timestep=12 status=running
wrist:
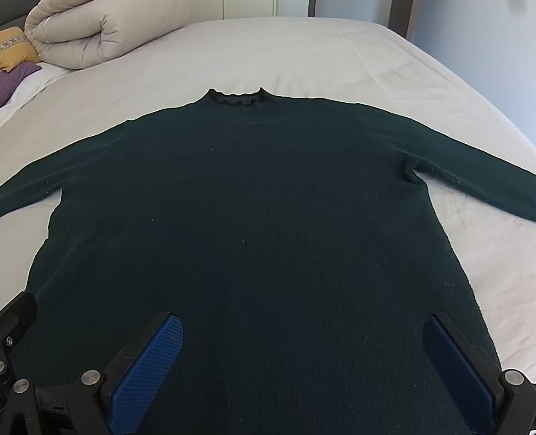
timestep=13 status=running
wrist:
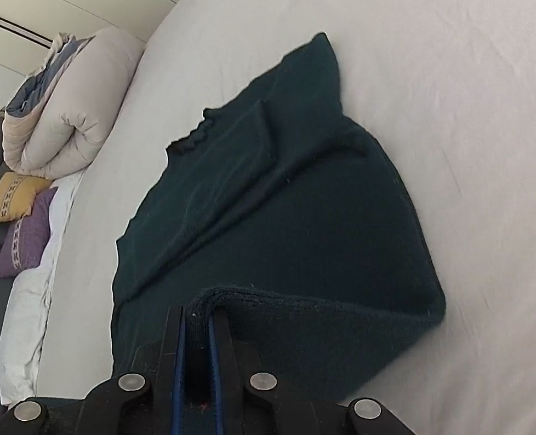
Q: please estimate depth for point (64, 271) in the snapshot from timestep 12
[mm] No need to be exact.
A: 254
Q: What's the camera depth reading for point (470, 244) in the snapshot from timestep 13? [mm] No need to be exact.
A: 179
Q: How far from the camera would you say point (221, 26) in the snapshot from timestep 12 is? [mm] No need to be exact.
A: 1164
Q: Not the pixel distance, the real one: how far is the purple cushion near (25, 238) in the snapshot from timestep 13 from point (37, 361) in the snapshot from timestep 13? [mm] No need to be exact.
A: 627
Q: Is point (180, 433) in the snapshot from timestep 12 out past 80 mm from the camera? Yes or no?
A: Yes.
